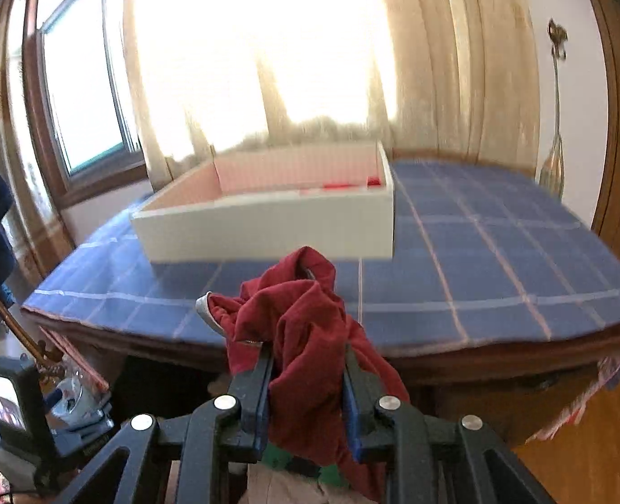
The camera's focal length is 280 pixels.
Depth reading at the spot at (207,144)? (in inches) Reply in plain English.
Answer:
Roughly 27.6 inches from the viewpoint.
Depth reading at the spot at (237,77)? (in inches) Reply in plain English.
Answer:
Roughly 22.8 inches from the viewpoint.
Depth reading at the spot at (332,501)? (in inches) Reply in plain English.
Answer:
Roughly 7.5 inches from the viewpoint.
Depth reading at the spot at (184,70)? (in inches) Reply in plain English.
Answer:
Roughly 22.2 inches from the viewpoint.
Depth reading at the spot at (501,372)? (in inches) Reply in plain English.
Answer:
Roughly 7.6 inches from the viewpoint.
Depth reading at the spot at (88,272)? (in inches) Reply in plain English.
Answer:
Roughly 15.8 inches from the viewpoint.
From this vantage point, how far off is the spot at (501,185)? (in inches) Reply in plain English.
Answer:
Roughly 19.2 inches.
